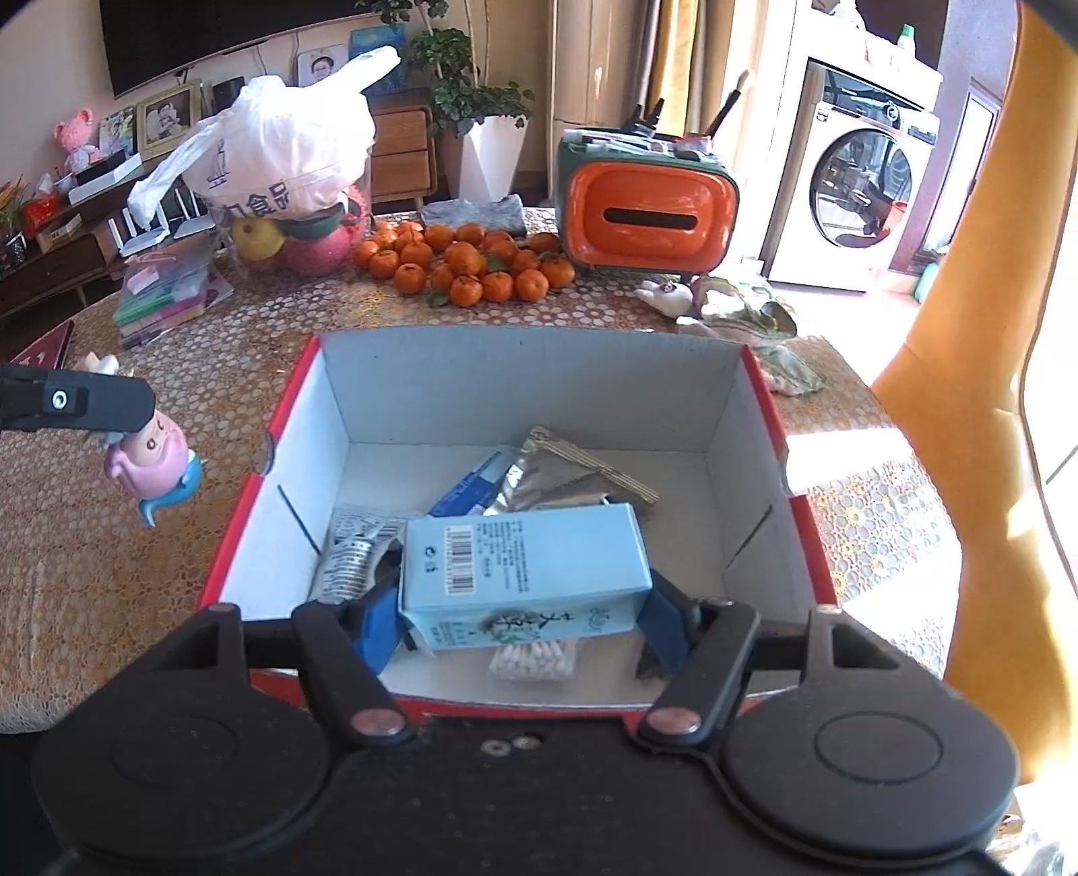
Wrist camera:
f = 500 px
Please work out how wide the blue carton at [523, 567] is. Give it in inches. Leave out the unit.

1.4

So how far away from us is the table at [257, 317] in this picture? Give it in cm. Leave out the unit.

49.9

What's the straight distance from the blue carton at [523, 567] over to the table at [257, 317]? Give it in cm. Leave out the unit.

52.0

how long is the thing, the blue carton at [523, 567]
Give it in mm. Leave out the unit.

63

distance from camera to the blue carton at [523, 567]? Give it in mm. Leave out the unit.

126

